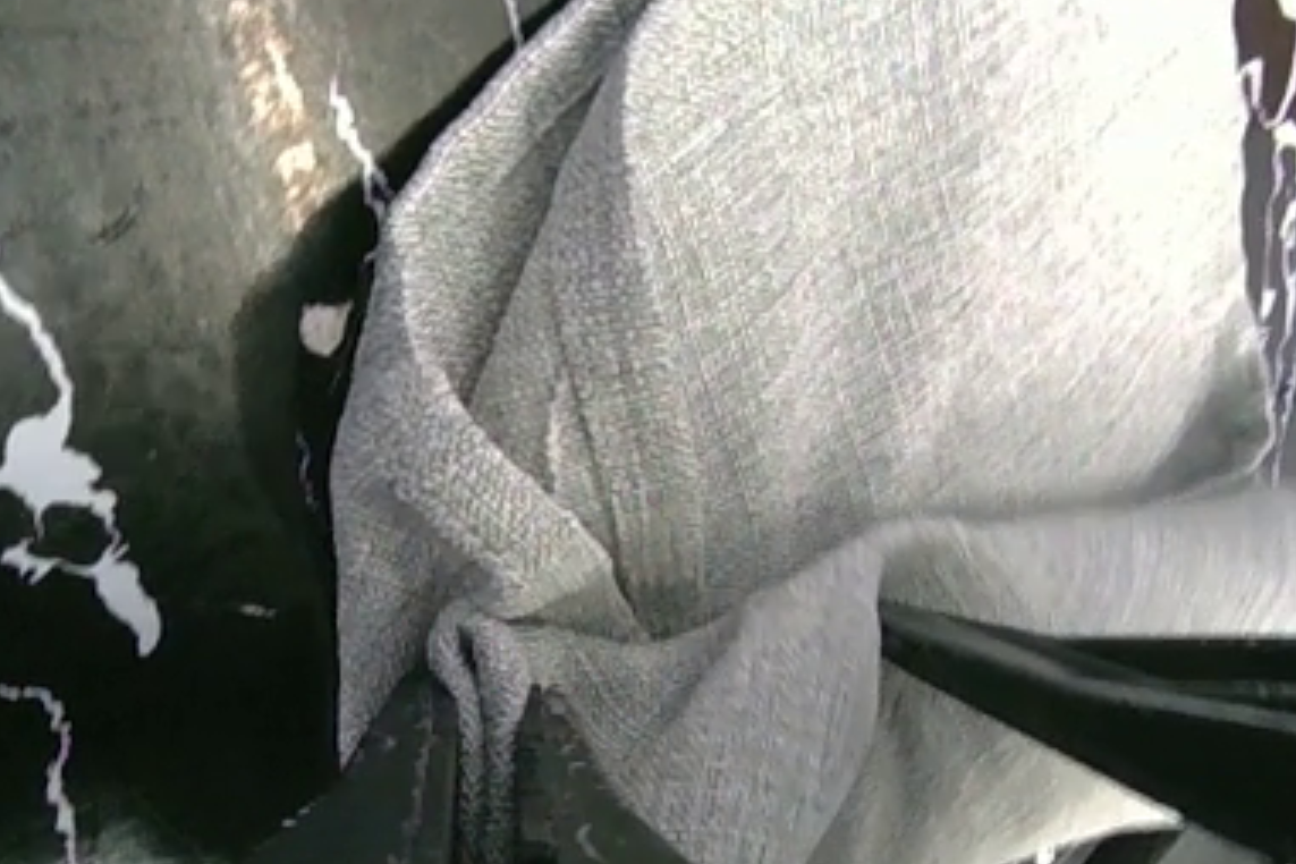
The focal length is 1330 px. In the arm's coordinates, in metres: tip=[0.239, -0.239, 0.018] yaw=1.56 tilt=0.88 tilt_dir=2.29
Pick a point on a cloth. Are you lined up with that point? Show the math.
Cloth: pixel (807, 290)
Where the gripper would land if lowered vertically: (498, 715)
Gap right in the picture: about 0.062 m
Gap up in the picture: about 0.042 m
Picture right, in the arm's axes = (cos(yaw), sin(yaw)) = (cos(1.56), sin(1.56)) = (0.011, 1.000)
Picture up, in the arm's axes = (-sin(yaw), cos(yaw)) = (-1.000, 0.011)
Move = gap right * picture right + gap up * picture up = 0.062 * (0.011, 1.000) + 0.042 * (-1.000, 0.011) = (-0.041, 0.062) m
New position = tip + move = (0.239, -0.239) + (-0.041, 0.062) = (0.198, -0.177) m
Length of the move = sqrt((-0.041)^2 + 0.062^2) = 0.074 m
Lined up (within 0.02 m)? 0.074 >= 0.02, so no
